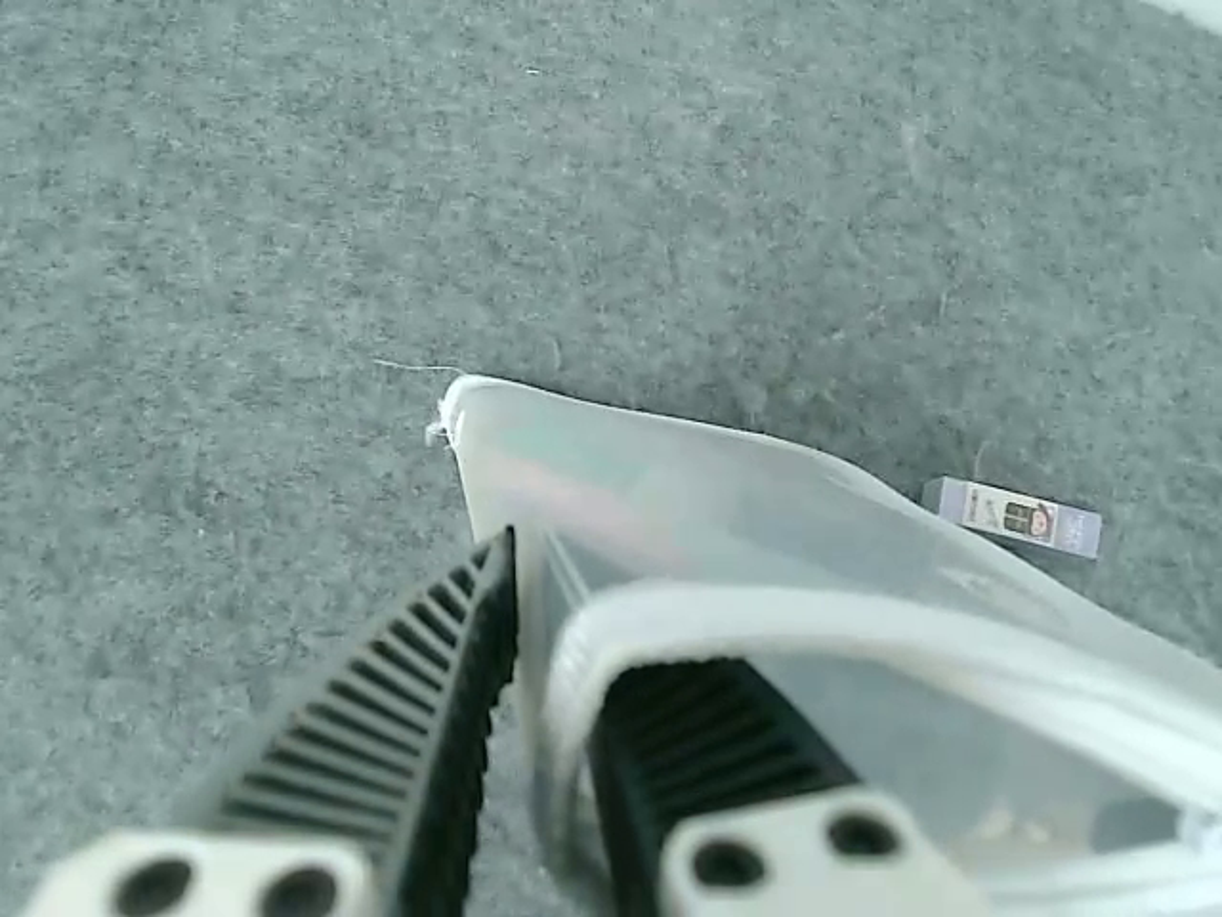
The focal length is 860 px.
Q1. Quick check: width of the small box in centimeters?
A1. 1.9

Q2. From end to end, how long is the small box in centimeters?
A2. 7.0

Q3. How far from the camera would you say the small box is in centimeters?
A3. 32.8

